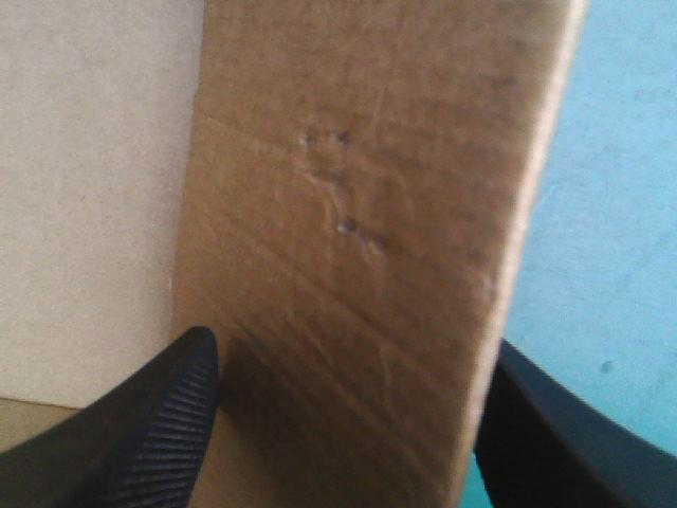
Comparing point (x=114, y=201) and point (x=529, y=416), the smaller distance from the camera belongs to point (x=529, y=416).
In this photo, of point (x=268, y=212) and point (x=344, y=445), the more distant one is point (x=268, y=212).
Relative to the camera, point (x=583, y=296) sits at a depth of 17.9 centimeters.
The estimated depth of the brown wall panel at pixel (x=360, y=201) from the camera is 9.6 centimeters.
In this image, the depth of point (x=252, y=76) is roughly 12.8 centimeters.
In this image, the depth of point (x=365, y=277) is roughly 9.6 centimeters.
